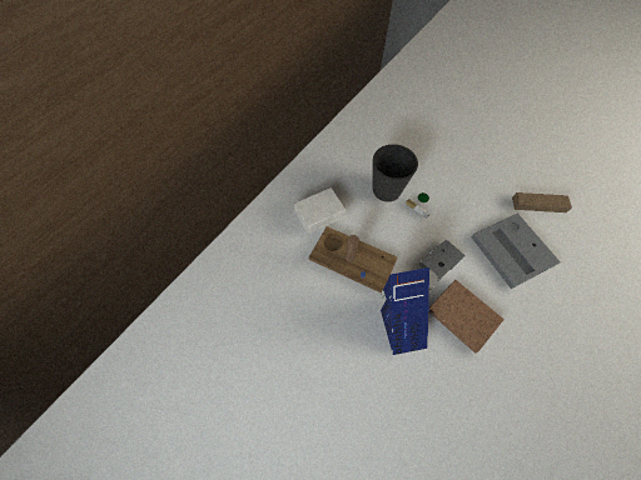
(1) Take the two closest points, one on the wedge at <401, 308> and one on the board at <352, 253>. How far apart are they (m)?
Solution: 0.009 m
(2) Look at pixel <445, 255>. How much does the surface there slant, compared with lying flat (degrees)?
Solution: 1 degree
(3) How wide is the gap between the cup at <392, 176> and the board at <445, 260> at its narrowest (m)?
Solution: 0.107 m
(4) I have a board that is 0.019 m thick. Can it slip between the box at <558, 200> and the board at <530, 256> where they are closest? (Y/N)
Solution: N
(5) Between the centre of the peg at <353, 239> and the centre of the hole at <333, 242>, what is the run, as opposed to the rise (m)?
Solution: 0.038 m
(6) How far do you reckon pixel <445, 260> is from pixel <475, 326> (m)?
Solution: 0.107 m
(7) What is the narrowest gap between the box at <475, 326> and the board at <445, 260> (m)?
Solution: 0.015 m
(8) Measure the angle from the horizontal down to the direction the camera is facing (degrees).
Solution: 63 degrees
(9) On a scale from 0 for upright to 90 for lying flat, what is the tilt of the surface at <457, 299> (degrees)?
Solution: 90 degrees
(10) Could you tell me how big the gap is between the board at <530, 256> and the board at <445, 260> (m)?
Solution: 0.036 m
